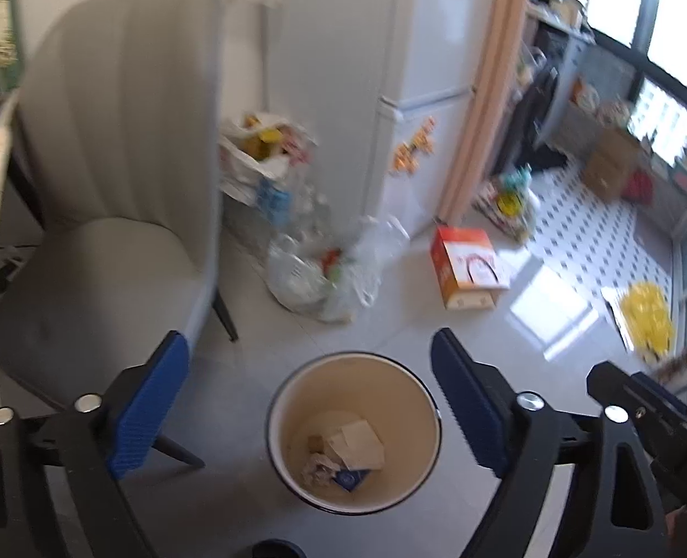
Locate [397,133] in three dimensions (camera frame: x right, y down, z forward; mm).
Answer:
(134, -342, 751)

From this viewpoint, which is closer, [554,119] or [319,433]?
[319,433]

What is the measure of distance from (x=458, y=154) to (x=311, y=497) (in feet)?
3.585

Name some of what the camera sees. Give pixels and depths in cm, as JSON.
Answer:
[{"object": "gray chair", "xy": [115, 154], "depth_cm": 49.5}, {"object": "bin we see paper scraps", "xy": [358, 444], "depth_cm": 61.4}, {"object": "trash bin", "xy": [355, 364], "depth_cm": 50.7}]

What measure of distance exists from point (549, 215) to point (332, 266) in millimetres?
1253

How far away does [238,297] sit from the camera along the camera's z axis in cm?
101.0

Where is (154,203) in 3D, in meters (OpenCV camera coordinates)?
(-0.351, -0.135, 0.554)

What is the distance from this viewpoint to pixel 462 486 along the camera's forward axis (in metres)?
0.739

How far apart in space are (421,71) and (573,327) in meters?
1.069

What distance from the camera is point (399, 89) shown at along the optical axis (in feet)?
2.160

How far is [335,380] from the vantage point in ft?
1.779

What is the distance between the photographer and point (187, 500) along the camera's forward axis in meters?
0.627

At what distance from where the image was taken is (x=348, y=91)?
762mm

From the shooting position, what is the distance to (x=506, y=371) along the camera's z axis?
0.966 meters

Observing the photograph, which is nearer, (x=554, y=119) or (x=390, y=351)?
(x=390, y=351)

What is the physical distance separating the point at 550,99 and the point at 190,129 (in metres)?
1.758

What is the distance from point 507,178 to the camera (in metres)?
1.339

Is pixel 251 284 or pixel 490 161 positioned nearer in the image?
pixel 251 284
